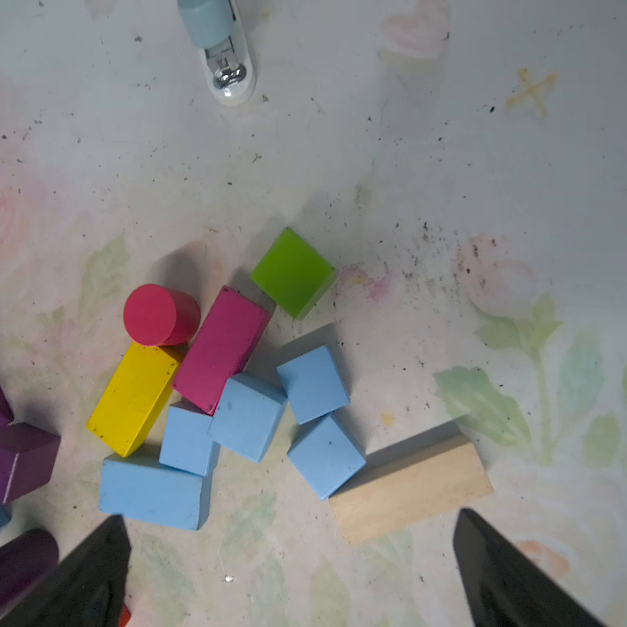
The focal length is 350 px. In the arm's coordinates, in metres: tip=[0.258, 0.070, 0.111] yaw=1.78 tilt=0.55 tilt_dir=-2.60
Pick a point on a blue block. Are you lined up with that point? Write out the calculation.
Blue block: at (325, 453)
Going straight down, the gripper lands at: (319, 442)
Offset right in the image ≈ 0.003 m
Offset up in the image ≈ -0.005 m
Image right, in the arm's axes = (cos(yaw), sin(yaw)) = (cos(1.78), sin(1.78)) = (-0.208, 0.978)
Image up, in the arm's axes = (-sin(yaw), cos(yaw)) = (-0.978, -0.208)
Move = offset right × image right + offset up × image up = 0.003 × (-0.208, 0.978) + (-0.005) × (-0.978, -0.208) = (0.004, 0.004) m
Goal = tip + move = (0.258, 0.070) + (0.004, 0.004) = (0.262, 0.074) m
Distance to move = √(0.004² + 0.004²) = 0.006 m
Lined up (within 0.02 m)? 0.006 < 0.02, so yes
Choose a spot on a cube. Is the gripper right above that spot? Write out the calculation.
Cube: at (252, 403)
Going straight down, the gripper lands at: (319, 442)
Offset right in the image ≈ -0.031 m
Offset up in the image ≈ 0.020 m
Image right, in the arm's axes = (cos(yaw), sin(yaw)) = (cos(1.78), sin(1.78)) = (-0.208, 0.978)
Image up, in the arm's axes = (-sin(yaw), cos(yaw)) = (-0.978, -0.208)
Move = offset right × image right + offset up × image up = -0.031 × (-0.208, 0.978) + 0.020 × (-0.978, -0.208) = (-0.013, -0.034) m
Goal = tip + move = (0.258, 0.070) + (-0.013, -0.034) = (0.245, 0.036) m
Distance to move = √((-0.013)² + (-0.034)²) = 0.036 m
Lined up (within 0.02 m)? 0.036 ≥ 0.02, so no
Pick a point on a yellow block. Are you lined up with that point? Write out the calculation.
Yellow block: at (134, 399)
Going straight down, the gripper lands at: (319, 442)
Offset right in the image ≈ -0.103 m
Offset up in the image ≈ 0.018 m
Image right, in the arm's axes = (cos(yaw), sin(yaw)) = (cos(1.78), sin(1.78)) = (-0.208, 0.978)
Image up, in the arm's axes = (-sin(yaw), cos(yaw)) = (-0.978, -0.208)
Move = offset right × image right + offset up × image up = -0.103 × (-0.208, 0.978) + 0.018 × (-0.978, -0.208) = (0.004, -0.104) m
Goal = tip + move = (0.258, 0.070) + (0.004, -0.104) = (0.262, -0.034) m
Distance to move = √(0.004² + (-0.104)²) = 0.104 m
Lined up (within 0.02 m)? 0.104 ≥ 0.02, so no
